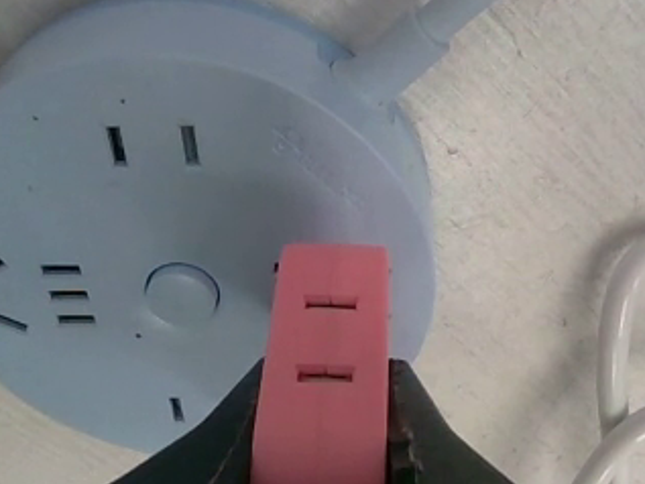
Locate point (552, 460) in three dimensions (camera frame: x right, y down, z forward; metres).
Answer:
(0.068, 0.064, 0.228)

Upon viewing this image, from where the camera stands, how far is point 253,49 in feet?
0.45

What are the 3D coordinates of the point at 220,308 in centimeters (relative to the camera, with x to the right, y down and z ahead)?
(-2.0, 1.3, 16.0)

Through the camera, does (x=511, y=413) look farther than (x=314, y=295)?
Yes

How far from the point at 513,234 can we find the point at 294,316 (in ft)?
0.29

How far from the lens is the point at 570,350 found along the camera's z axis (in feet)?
0.66

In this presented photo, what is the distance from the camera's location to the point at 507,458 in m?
0.23

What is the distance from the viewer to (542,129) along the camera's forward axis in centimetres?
16.7

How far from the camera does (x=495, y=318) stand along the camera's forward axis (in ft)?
0.65

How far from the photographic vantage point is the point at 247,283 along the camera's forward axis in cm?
15.6

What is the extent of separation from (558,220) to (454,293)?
3.1cm

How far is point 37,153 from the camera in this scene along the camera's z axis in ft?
0.46

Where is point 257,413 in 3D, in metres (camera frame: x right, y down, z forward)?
(-0.008, 0.022, 0.099)

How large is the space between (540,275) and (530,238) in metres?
0.01

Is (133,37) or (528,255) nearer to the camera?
(133,37)

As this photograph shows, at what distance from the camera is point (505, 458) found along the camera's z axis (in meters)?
0.23

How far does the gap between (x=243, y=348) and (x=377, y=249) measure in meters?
0.06

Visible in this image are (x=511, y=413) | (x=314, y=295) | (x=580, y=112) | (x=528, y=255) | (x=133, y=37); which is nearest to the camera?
(x=314, y=295)

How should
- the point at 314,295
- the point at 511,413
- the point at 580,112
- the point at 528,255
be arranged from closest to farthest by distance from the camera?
the point at 314,295 < the point at 580,112 < the point at 528,255 < the point at 511,413

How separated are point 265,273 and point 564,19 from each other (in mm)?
76

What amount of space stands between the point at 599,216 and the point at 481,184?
2.9 cm

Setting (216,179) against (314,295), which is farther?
(216,179)

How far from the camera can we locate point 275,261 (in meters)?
0.15
